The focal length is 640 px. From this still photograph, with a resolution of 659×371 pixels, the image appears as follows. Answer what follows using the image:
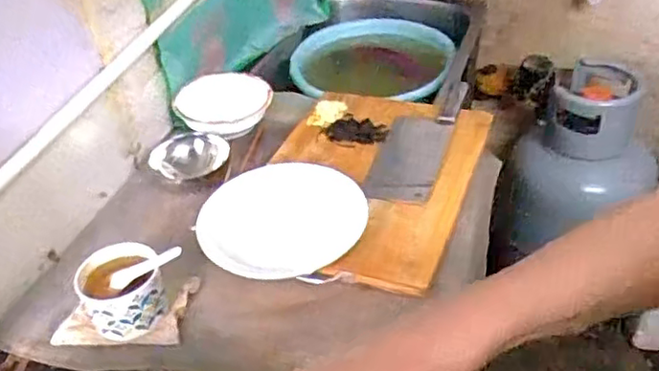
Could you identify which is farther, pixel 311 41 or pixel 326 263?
pixel 311 41

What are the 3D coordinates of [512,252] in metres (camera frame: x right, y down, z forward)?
(0.414, 0.152, 1.444)

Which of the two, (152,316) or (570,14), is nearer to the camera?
(152,316)

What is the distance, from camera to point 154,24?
0.937m

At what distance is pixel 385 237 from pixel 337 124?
26.6cm

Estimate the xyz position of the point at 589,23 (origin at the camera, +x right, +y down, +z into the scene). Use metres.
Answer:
(0.633, -0.395, 1.557)

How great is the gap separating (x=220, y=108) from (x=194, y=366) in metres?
0.469

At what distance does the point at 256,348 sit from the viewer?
67.7 centimetres

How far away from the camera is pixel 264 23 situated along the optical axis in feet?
4.032

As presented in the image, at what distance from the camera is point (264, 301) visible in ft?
2.401

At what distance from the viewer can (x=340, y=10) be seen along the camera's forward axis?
1.433m

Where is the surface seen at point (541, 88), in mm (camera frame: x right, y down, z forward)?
(470, -216, 1418)

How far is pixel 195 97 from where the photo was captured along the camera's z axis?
100.2cm

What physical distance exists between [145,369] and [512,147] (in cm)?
105.9

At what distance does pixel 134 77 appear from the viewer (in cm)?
90.6

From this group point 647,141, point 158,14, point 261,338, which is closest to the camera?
point 261,338

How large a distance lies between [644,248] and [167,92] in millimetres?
783

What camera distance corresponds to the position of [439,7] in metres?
1.472

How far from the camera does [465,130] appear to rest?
0.943 metres

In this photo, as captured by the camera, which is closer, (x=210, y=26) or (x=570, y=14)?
(x=210, y=26)

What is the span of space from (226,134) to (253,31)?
29.9 cm

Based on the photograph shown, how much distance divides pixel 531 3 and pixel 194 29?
872mm

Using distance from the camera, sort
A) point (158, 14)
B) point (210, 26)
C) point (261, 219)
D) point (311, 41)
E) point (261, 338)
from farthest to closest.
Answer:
point (311, 41) > point (210, 26) > point (158, 14) > point (261, 219) > point (261, 338)
